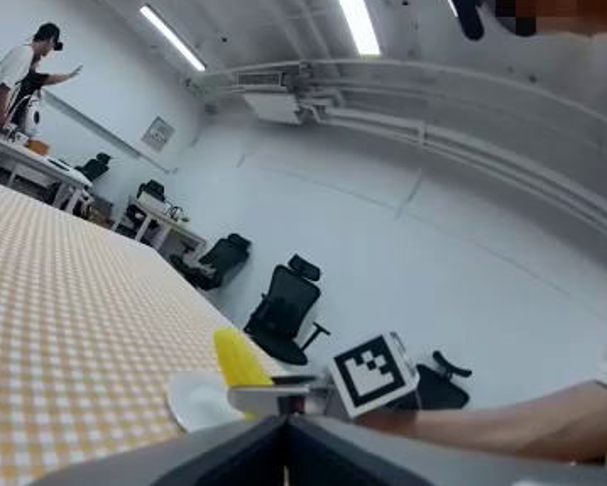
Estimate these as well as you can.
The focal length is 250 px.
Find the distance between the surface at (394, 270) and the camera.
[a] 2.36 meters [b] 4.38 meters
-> [a] 2.36 meters
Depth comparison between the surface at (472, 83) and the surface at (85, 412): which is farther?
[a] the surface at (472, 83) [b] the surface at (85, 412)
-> [a] the surface at (472, 83)
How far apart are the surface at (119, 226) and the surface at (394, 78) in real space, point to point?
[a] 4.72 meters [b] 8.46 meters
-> [a] 4.72 meters
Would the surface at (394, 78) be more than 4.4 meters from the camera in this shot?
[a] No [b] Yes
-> [a] No
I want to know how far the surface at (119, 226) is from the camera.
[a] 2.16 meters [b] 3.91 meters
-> [b] 3.91 meters
